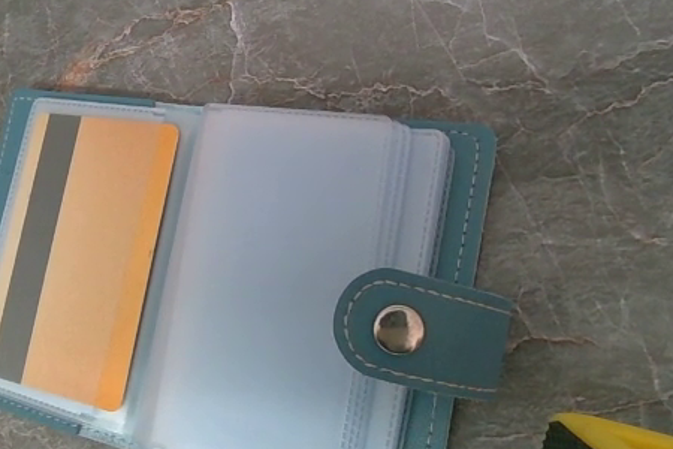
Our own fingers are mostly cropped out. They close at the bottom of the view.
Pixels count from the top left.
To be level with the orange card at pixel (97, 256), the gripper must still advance 8 centimetres.
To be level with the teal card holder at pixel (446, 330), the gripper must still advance 3 centimetres.
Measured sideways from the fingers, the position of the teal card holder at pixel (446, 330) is 4 centimetres to the right.
